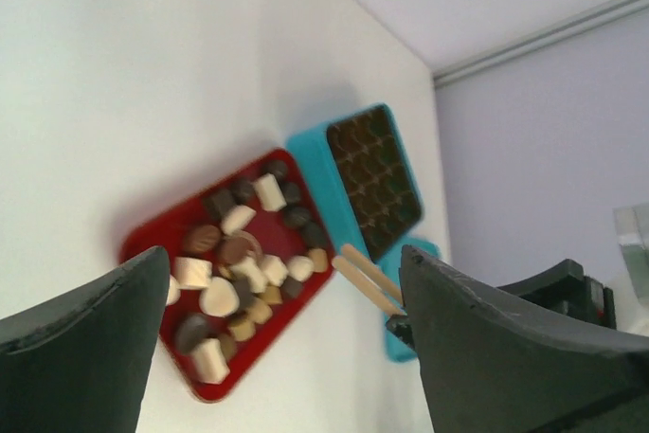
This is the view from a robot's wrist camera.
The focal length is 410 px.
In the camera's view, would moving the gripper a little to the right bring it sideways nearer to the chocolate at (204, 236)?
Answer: no
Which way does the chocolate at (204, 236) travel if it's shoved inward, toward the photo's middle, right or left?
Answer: right
